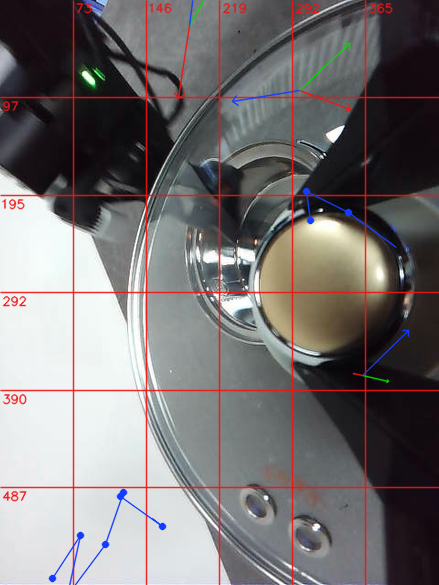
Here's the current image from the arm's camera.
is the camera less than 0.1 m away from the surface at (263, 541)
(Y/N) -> N
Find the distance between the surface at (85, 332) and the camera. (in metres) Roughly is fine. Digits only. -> 0.83
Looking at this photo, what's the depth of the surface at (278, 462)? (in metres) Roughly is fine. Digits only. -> 0.20
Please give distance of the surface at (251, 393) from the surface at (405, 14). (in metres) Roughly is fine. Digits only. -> 0.18
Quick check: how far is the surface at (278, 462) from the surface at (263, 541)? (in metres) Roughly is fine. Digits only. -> 0.04
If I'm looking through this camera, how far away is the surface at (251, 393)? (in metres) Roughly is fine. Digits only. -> 0.21
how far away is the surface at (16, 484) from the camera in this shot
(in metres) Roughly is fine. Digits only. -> 0.60
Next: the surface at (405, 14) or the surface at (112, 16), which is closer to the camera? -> surface at (405, 14)
